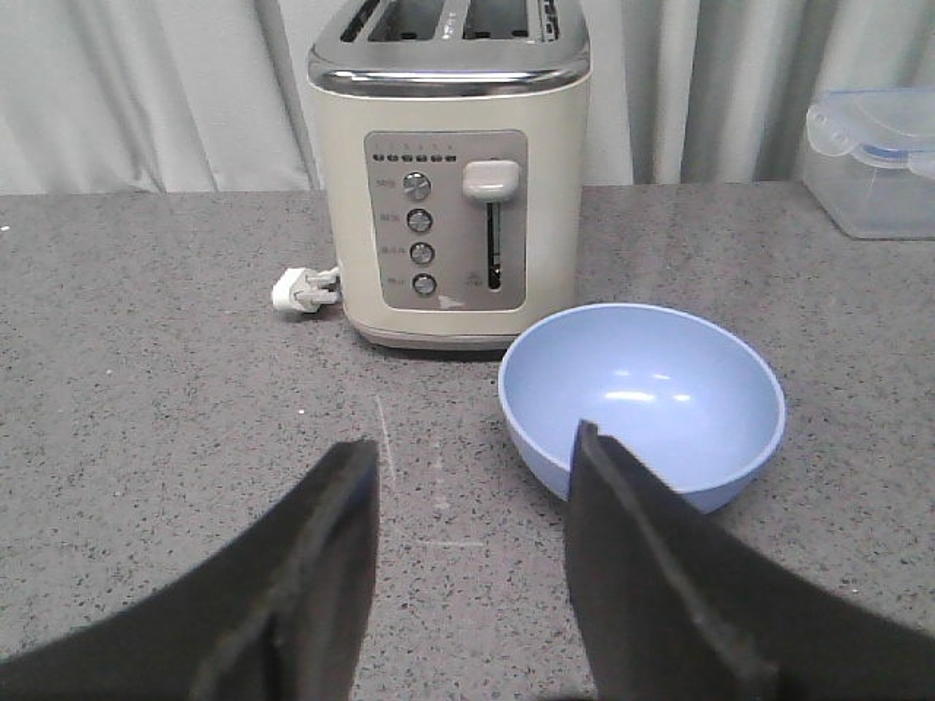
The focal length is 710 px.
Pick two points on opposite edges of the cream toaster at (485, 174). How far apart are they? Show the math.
Real size ≈ 13.6 cm
Edges: (325, 174), (580, 174)
Apparent size = 580 - 325 = 255 px
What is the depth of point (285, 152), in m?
0.631
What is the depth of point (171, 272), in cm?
54.3
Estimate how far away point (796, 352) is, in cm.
44.3
